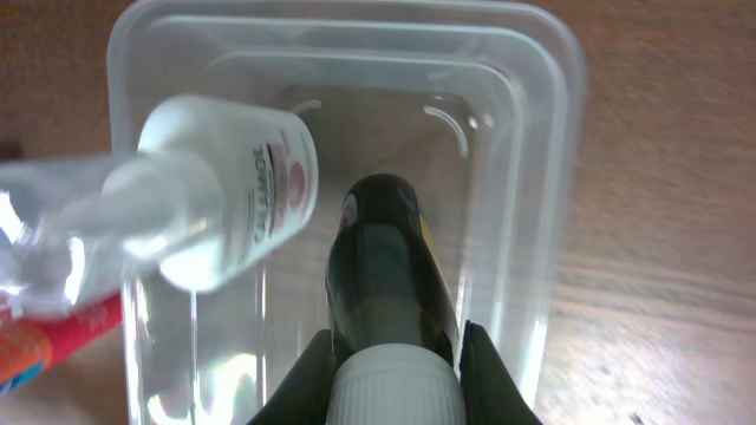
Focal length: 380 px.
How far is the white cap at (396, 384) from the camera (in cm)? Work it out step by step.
Physical span ≈ 2.6 cm
Edges: (333, 384), (458, 384)
Apparent span = 458 - 333 = 125 px
Depth = focal length · physical span / apparent span = 380 · 2.6 / 125 = 7.9 cm
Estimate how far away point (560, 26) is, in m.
0.186
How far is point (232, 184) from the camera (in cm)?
11.8
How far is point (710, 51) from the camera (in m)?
0.180
